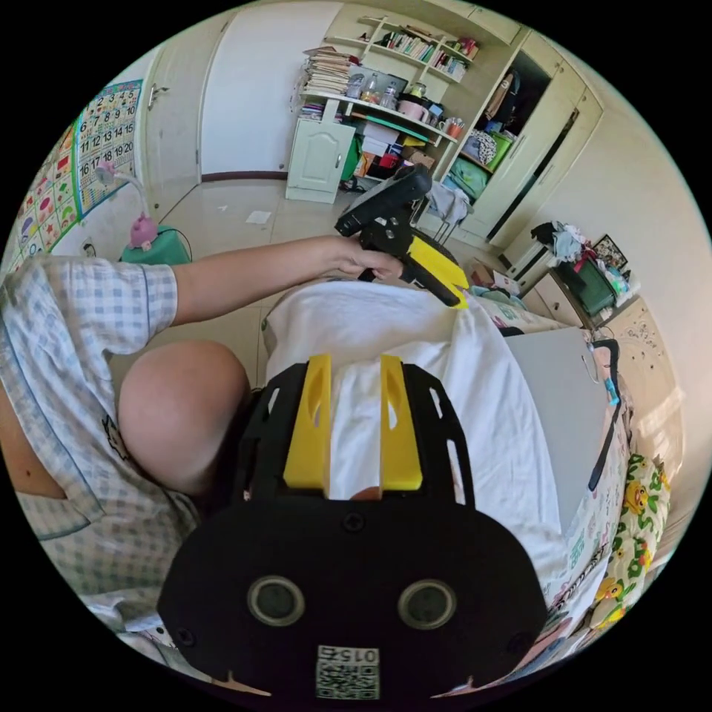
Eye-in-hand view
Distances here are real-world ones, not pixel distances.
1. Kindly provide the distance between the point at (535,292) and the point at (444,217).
117.4cm
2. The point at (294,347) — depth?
23.2cm
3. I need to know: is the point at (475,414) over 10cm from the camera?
Yes
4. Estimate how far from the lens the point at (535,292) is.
145.1cm
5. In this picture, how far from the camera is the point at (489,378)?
28.3cm
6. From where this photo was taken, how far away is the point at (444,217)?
114.1cm
